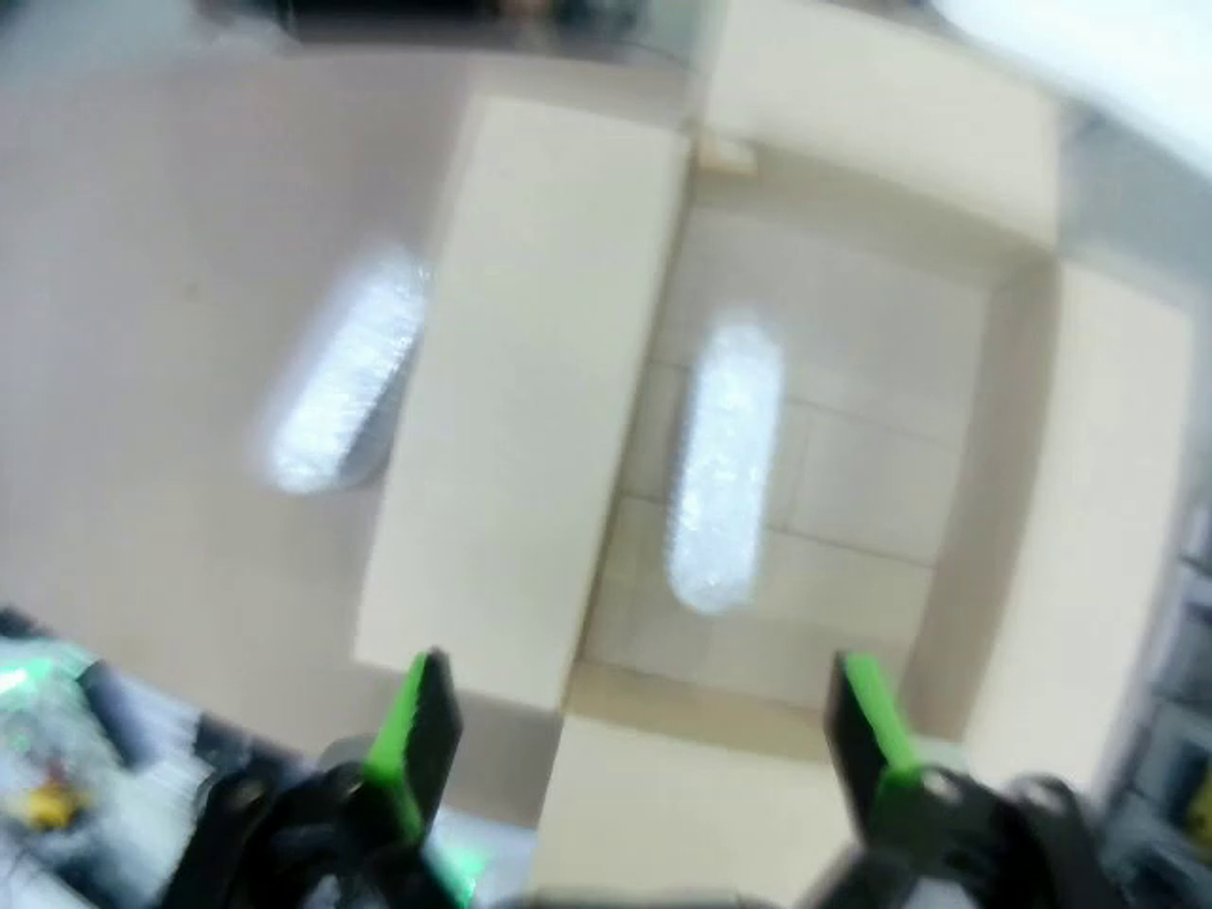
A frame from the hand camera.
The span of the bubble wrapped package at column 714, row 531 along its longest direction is seven inches.
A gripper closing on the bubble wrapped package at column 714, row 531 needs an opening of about two inches.
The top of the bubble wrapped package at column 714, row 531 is three inches above the work surface.
